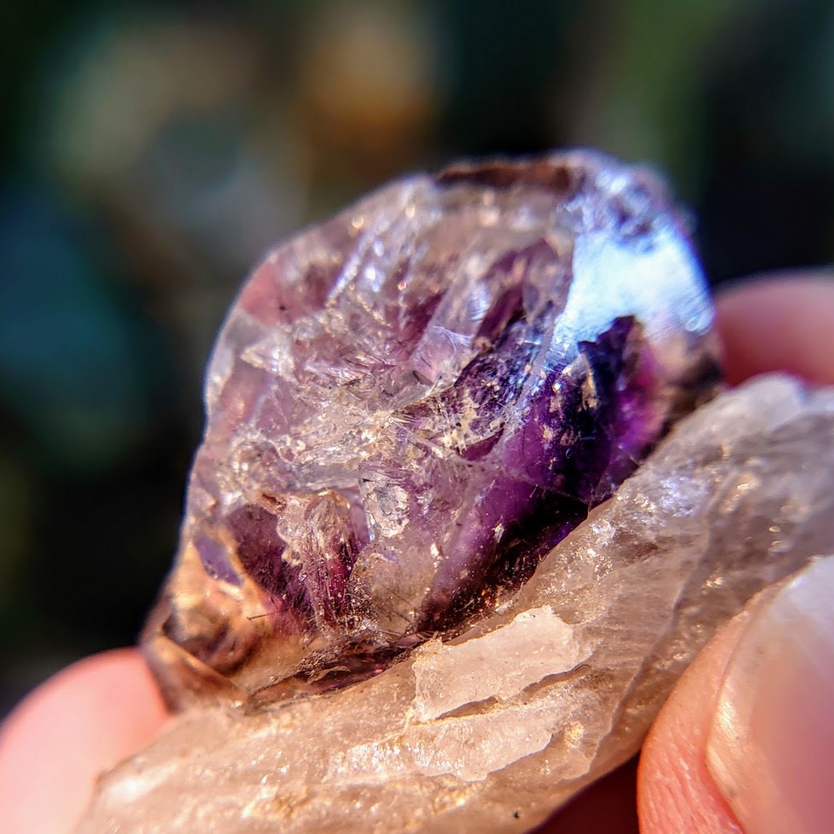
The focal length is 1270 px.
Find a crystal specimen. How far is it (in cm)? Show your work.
Location: (421, 417)
Endpoints: (162, 680), (659, 184)
Span in pixels = sqrt((659 - 162)^2 + (680 - 184)^2) = 702 px
Real span ≈ 3.0 cm
Distance from the camera = focal length * real span / span in pixels = 1270 * 3.0 / 702 = 5.4 cm
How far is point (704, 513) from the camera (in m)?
0.05
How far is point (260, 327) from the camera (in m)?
0.06
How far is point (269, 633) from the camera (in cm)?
5.5
